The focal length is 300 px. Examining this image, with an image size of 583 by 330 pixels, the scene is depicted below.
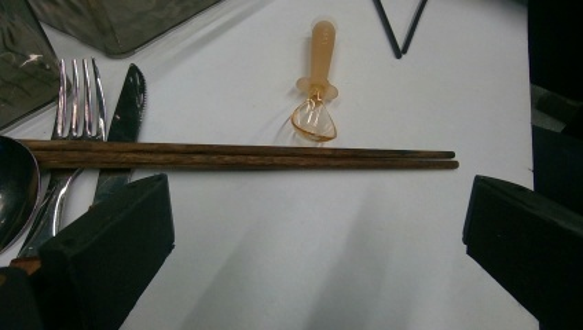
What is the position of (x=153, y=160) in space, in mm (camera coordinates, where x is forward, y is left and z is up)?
(141, 65, 2)

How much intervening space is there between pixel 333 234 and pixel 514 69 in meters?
0.249

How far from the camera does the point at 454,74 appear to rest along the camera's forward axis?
0.245 metres

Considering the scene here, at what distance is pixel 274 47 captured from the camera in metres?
0.227

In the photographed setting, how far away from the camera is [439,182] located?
0.172m

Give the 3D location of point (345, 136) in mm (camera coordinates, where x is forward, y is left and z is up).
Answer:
(182, -33, 17)

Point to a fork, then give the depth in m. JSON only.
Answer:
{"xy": [74, 92], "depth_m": 0.165}

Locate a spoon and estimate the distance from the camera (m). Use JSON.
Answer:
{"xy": [11, 186], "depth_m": 0.116}

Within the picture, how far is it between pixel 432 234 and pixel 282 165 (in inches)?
3.30

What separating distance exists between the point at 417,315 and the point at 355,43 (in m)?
0.208

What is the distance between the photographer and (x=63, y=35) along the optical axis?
0.198m

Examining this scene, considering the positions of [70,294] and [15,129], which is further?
[15,129]

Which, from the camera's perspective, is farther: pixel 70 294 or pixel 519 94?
pixel 519 94

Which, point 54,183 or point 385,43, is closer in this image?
point 54,183

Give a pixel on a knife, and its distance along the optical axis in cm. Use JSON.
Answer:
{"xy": [123, 116], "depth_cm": 16.1}

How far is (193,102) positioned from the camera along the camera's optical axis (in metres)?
0.179

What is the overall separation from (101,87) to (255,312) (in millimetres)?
146

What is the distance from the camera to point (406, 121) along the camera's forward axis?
20.0 centimetres

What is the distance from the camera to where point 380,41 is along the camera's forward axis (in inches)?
10.19

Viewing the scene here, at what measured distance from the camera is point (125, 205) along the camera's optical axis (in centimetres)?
6.8
